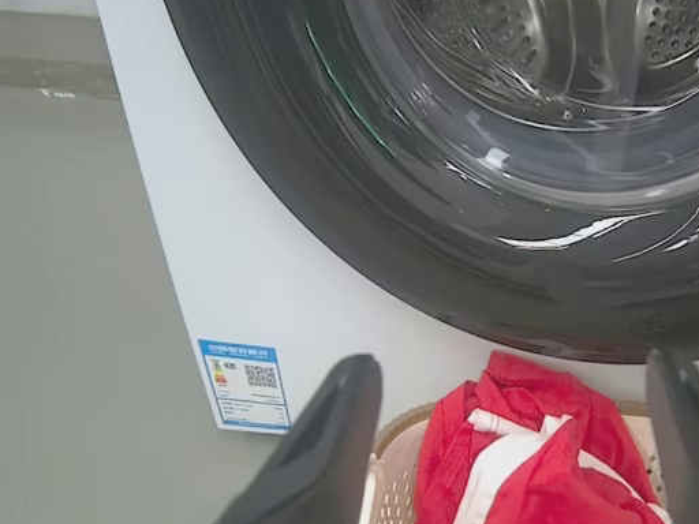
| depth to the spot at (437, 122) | 444 millimeters |
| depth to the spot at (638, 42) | 400 millimeters |
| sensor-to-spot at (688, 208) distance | 387 millimeters |
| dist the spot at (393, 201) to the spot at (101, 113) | 1012 millimeters |
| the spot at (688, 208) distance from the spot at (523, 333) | 142 millimeters |
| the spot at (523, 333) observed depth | 453 millimeters |
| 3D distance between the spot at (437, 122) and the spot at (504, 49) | 66 millimeters |
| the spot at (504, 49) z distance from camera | 432 millimeters |
